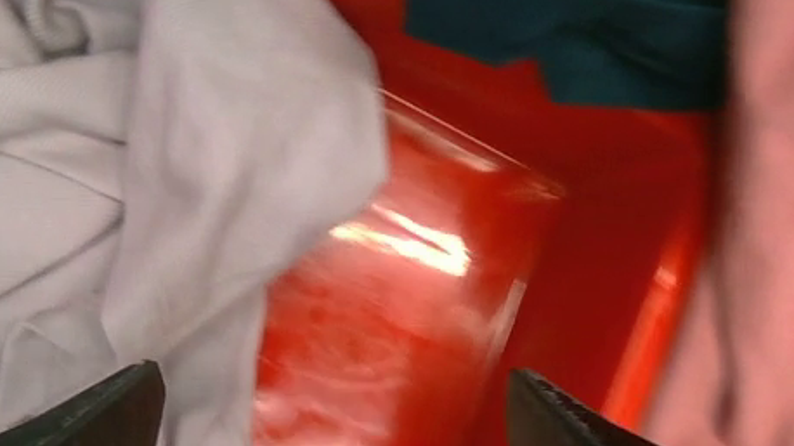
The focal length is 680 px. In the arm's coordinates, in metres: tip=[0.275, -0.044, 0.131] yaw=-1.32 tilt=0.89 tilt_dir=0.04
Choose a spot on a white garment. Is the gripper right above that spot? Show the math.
White garment: at (77, 137)
Where the gripper would land: (268, 343)
Offset right in the image ~ -0.063 m
Offset up in the image ~ 0.067 m
Image right, in the arm's axes = (cos(yaw), sin(yaw)) = (cos(-1.32), sin(-1.32)) = (0.248, -0.969)
Image up, in the arm's axes = (-sin(yaw), cos(yaw)) = (0.969, 0.248)
Move = offset right * image right + offset up * image up = -0.063 * (0.248, -0.969) + 0.067 * (0.969, 0.248) = (0.049, 0.078) m
Goal = tip + move = (0.275, -0.044) + (0.049, 0.078) = (0.324, 0.034) m
Distance to move = sqrt(0.049**2 + 0.078**2) = 0.092 m
Lined up (within 0.02 m)? 0.092 >= 0.02, so no
